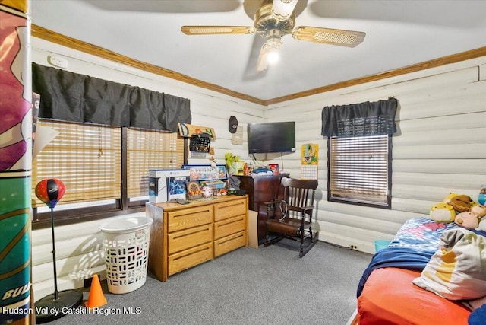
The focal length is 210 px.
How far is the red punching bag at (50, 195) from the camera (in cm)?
175.5
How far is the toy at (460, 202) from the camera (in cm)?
221.9
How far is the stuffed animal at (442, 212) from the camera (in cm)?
223.4
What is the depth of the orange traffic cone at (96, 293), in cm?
193.2
